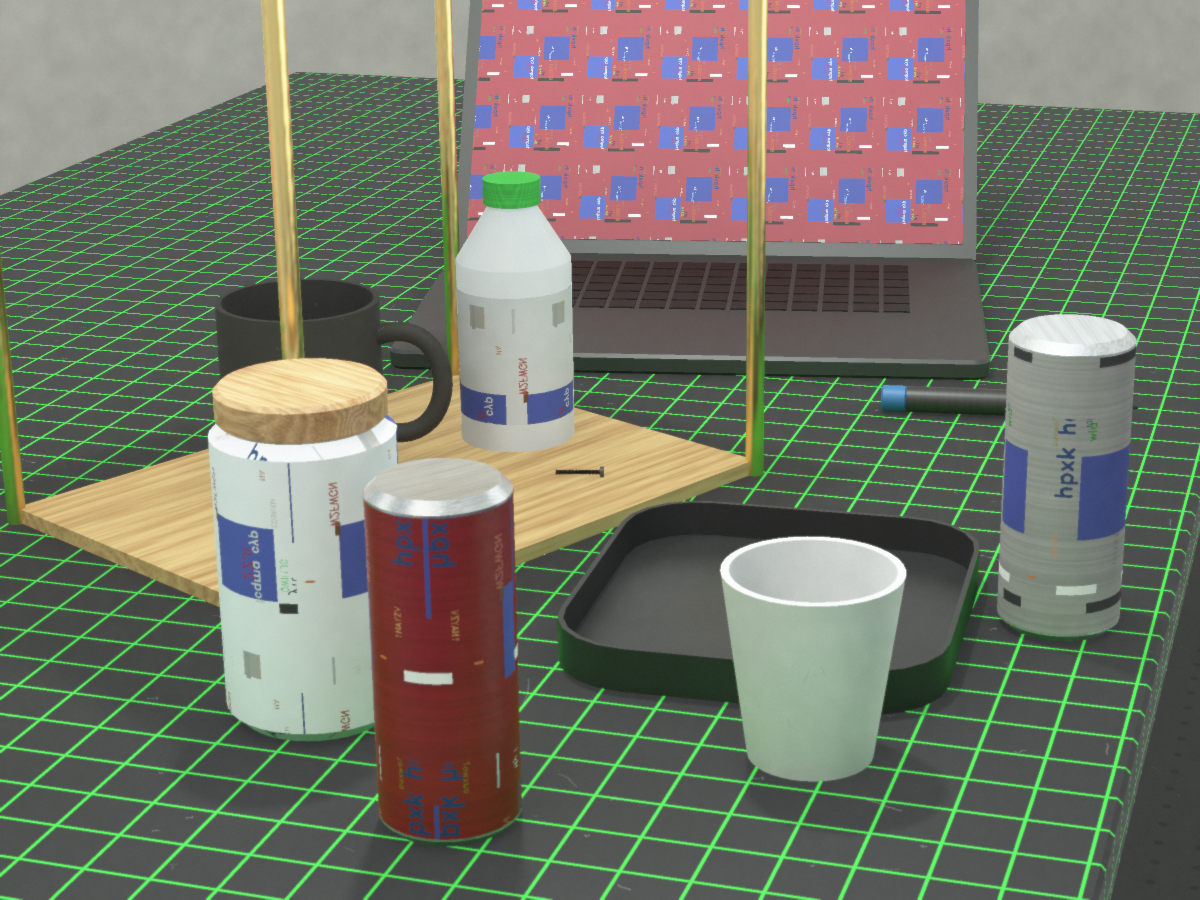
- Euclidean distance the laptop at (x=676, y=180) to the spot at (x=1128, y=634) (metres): 0.7
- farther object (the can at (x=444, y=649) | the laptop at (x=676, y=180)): laptop
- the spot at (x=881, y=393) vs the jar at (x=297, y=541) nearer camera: jar at (x=297, y=541)
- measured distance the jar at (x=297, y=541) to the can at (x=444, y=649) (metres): 0.1
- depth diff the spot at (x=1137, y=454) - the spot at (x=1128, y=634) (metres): 0.2
